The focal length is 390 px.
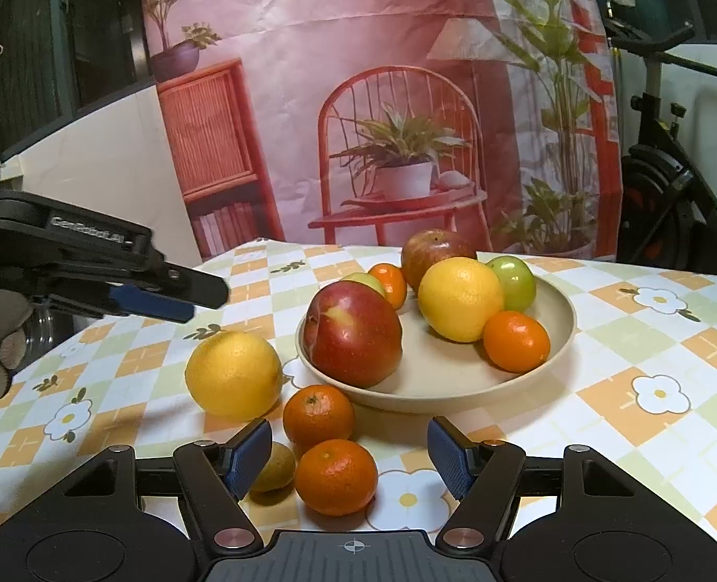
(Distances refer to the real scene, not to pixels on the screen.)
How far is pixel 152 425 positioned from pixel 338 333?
0.155 m

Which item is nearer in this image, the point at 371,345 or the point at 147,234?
the point at 147,234

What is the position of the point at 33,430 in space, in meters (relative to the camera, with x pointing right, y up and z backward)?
(-0.299, -0.118, -0.245)

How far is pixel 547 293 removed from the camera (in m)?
0.273

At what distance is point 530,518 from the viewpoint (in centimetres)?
12.3

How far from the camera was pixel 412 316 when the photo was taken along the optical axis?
314 millimetres

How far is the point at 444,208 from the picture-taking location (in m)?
0.967

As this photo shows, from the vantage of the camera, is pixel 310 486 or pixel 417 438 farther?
pixel 417 438

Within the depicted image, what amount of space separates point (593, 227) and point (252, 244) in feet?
3.278

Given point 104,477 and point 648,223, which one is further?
point 648,223

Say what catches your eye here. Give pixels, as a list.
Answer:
- small brownish fruit (275, 467)

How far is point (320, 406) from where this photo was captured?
0.622 ft

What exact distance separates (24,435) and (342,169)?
0.819 m

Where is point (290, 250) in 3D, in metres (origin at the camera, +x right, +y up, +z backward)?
(-0.104, 0.063, -0.592)

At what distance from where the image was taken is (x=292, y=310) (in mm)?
380

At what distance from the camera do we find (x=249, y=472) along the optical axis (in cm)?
10.1

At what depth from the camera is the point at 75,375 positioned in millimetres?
331

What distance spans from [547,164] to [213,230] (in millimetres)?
902
